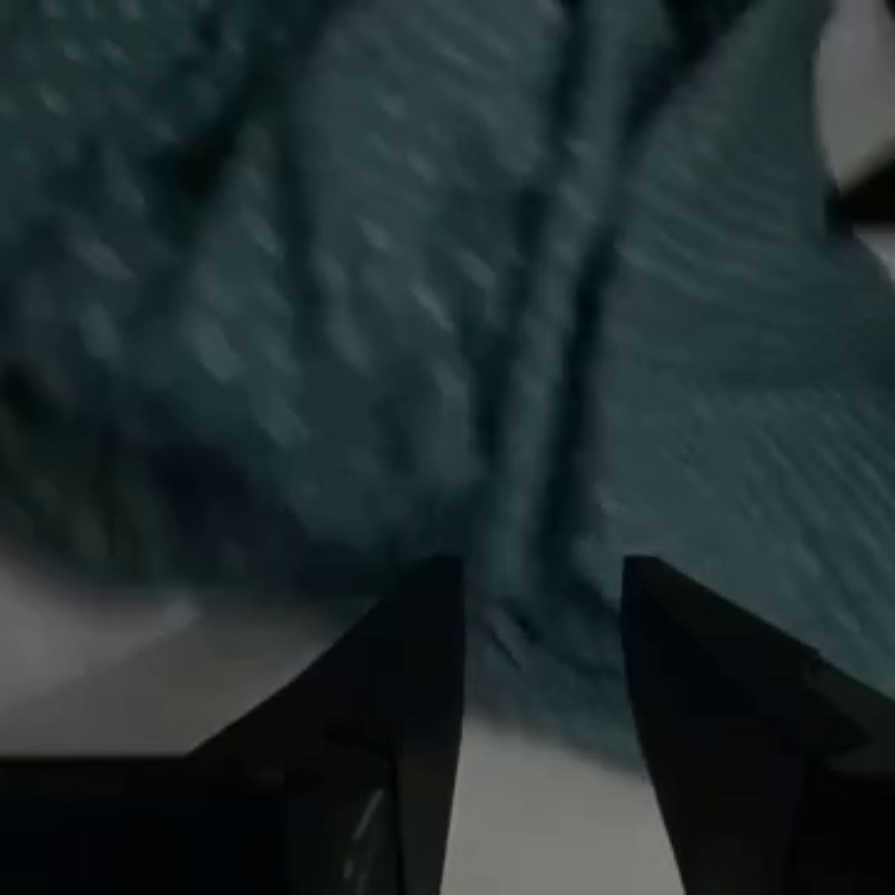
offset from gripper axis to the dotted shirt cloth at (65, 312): Left 7 centimetres / up 3 centimetres.
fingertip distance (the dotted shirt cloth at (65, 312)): 9 centimetres.
